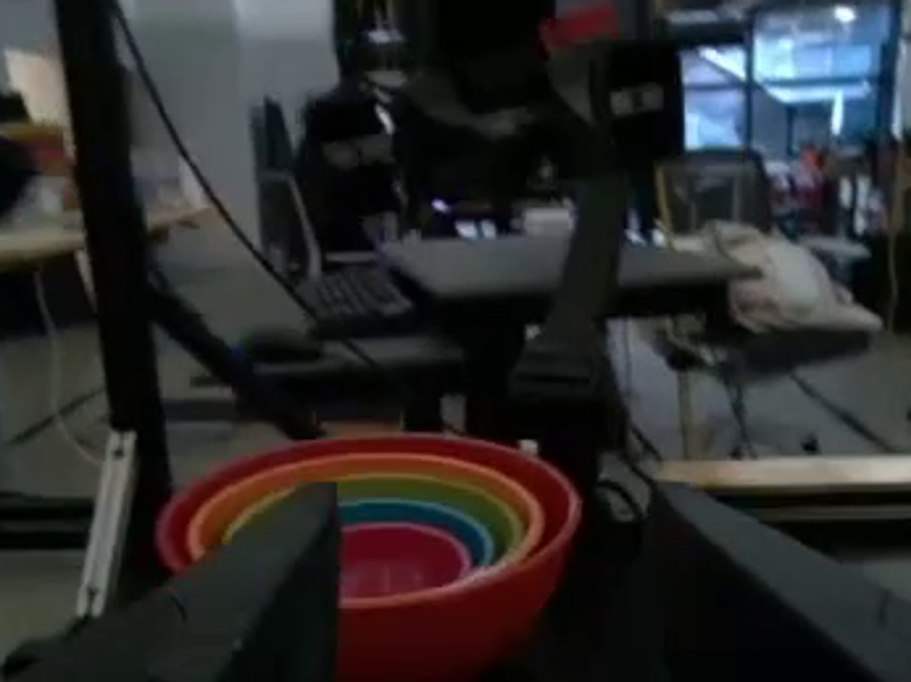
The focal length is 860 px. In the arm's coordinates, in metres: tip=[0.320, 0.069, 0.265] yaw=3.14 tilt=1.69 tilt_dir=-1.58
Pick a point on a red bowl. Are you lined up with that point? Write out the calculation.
Red bowl: pixel (419, 643)
Where the gripper would land if it went straight down: below the image
Gap right in the image ≈ -0.013 m
Gap up in the image ≈ 0.274 m
Image right, in the arm's axes = (cos(yaw), sin(yaw)) = (cos(3.14), sin(3.14)) = (-1.000, 0.002)
Image up, in the arm's axes = (-sin(yaw), cos(yaw)) = (-0.002, -1.000)
Move = gap right * image right + gap up * image up = -0.013 * (-1.000, 0.002) + 0.274 * (-0.002, -1.000) = (0.012, -0.274) m
New position = tip + move = (0.320, 0.069) + (0.012, -0.274) = (0.332, -0.205) m
Length of the move = sqrt(0.012^2 + (-0.274)^2) = 0.274 m
Lined up (within 0.02 m)? 0.274 >= 0.02, so no
